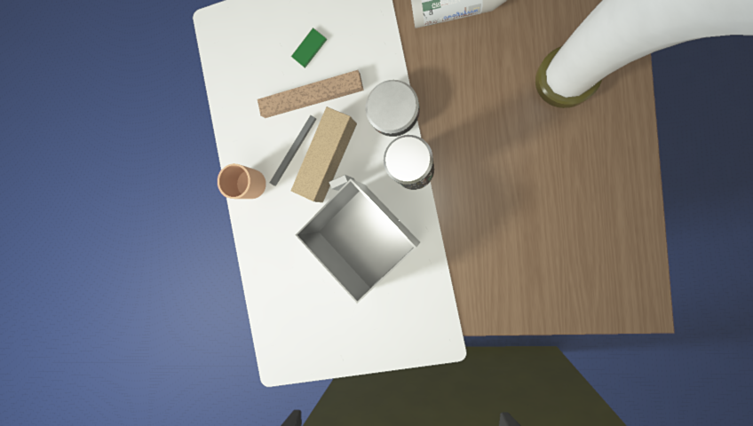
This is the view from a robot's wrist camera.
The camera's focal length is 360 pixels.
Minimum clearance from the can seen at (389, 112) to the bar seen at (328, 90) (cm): 2.2
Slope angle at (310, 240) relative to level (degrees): 90
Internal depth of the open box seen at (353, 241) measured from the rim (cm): 9.6
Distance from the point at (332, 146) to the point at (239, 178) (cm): 19.3
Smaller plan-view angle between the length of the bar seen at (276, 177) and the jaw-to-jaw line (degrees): 57
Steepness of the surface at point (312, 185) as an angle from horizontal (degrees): 0
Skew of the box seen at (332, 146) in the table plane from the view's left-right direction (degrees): 66
